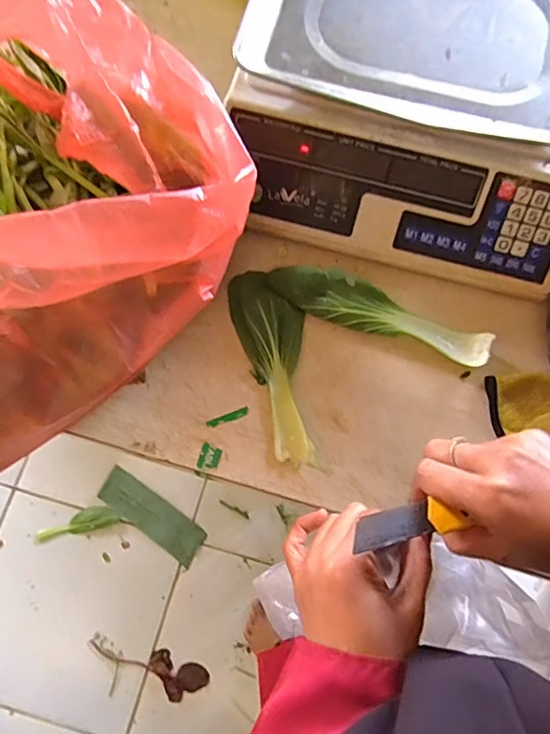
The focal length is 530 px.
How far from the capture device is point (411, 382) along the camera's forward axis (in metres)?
0.50

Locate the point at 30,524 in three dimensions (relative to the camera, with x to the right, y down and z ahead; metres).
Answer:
(-0.532, 0.343, 1.152)

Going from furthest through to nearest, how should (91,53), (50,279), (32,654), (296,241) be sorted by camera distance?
(32,654) > (296,241) > (91,53) > (50,279)

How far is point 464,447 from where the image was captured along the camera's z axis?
291mm

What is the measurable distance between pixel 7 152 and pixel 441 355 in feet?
1.33

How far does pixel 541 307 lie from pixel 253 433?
0.988 ft

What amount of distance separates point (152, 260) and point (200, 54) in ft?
1.22

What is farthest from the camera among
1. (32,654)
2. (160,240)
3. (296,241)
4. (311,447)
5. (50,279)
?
(32,654)

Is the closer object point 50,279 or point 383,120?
point 50,279

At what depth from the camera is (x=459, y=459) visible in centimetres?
28.9

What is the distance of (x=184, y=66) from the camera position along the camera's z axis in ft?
1.30

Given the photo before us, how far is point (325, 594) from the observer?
0.28m

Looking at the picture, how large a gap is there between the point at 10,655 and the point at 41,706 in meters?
0.12

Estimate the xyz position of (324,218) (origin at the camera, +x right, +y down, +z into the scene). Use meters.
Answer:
(0.047, -0.142, 0.508)

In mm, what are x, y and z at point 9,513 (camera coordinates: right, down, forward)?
(-578, 319, 1155)

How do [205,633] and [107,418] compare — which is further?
[205,633]

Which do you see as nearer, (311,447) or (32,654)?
(311,447)

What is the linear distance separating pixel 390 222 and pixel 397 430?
19.5cm

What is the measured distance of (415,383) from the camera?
0.50 m

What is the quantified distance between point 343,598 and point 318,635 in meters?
0.03

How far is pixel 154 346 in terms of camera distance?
1.315ft

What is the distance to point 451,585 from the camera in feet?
1.02

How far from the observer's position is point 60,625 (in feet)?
3.58
